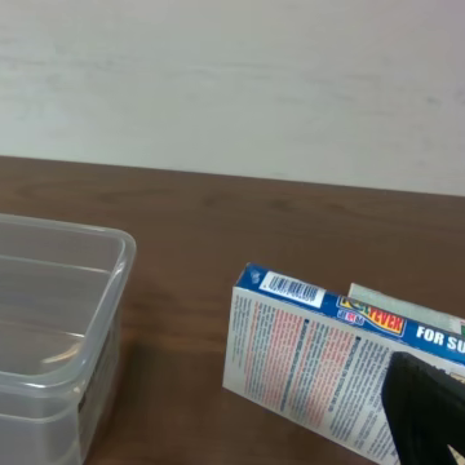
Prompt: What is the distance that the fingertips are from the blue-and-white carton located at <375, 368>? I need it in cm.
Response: I'd put it at 16.4 cm.

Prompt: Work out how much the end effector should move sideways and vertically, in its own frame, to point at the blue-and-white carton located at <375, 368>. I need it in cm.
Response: Move the gripper 10.3 cm to the right and 8.4 cm down.

